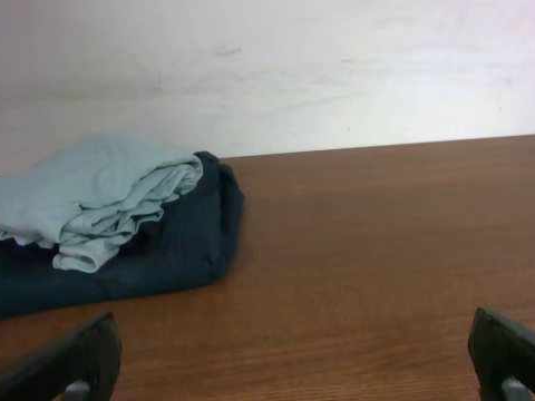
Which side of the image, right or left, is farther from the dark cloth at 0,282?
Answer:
right
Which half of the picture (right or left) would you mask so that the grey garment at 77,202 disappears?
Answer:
left
